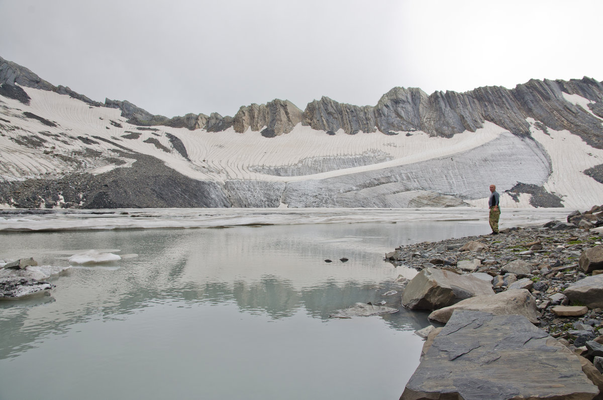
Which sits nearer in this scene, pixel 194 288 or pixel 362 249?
pixel 194 288

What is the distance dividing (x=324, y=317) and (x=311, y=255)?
4395 millimetres

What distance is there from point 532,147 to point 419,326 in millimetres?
53302

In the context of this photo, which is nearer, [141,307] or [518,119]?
[141,307]

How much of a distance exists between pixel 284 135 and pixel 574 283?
5987cm

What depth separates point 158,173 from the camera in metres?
31.2

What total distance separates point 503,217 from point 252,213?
17287 millimetres

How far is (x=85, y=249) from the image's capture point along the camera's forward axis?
922 centimetres

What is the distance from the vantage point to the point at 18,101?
50438 millimetres

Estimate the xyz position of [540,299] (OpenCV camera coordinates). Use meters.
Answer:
(2.80, 1.16, 3.98)

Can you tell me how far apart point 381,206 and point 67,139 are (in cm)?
3325

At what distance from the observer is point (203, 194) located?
107ft

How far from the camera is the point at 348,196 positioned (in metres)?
36.0

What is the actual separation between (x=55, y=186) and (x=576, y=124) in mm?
66483

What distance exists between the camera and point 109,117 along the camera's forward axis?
61.0 m

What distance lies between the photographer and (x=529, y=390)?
2.07 metres

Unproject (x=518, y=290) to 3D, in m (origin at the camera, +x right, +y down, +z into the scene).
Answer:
(2.44, 1.02, 3.83)

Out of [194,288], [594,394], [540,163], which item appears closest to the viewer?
[594,394]

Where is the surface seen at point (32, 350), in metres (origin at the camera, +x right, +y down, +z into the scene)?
(-2.49, 1.39, 3.15)

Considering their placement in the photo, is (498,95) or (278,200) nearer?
(278,200)

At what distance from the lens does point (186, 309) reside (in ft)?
14.5

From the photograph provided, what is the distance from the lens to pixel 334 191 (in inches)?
1433

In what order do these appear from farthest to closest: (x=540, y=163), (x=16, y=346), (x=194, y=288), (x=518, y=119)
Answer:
(x=518, y=119) → (x=540, y=163) → (x=194, y=288) → (x=16, y=346)
